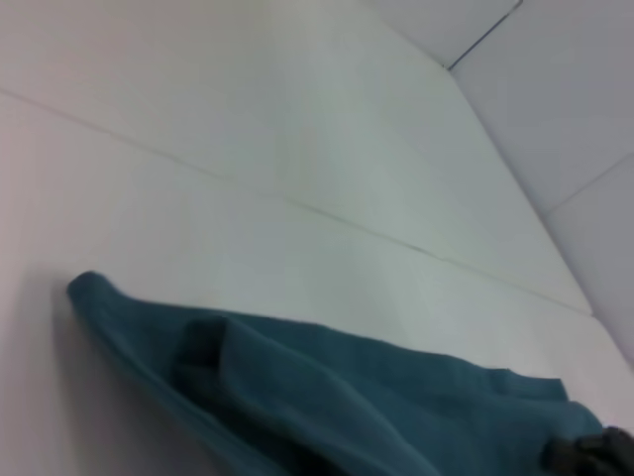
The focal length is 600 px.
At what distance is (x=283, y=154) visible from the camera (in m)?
0.532

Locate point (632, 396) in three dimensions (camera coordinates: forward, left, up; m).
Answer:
(0.807, -0.427, -0.204)

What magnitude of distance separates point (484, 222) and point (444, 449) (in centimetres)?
46.0

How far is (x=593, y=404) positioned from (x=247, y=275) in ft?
1.607

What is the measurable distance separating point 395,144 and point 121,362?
0.539 meters

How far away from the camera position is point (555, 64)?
3.533ft

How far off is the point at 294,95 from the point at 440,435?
0.368 metres

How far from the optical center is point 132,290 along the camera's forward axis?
32.3 centimetres

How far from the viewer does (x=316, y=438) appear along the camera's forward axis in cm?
31.0

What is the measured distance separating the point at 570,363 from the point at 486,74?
25.81 inches

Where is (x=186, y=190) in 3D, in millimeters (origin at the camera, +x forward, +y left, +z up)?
(405, 83, 35)

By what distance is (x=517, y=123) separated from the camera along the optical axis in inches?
43.65

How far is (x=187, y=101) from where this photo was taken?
47.4cm

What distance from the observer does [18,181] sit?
0.315 meters

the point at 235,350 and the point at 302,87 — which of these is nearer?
the point at 235,350

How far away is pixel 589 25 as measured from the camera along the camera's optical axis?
104.4 cm

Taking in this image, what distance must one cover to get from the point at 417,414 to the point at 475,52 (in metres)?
0.965

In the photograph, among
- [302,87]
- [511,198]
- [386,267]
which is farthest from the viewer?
[511,198]

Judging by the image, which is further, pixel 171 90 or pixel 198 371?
pixel 171 90

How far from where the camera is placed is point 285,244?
17.70 inches

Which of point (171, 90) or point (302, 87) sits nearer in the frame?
point (171, 90)

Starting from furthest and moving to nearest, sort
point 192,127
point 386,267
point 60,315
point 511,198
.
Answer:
point 511,198
point 386,267
point 192,127
point 60,315

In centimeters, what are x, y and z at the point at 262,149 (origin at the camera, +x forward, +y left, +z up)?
(51.0, 4.1, 7.9)
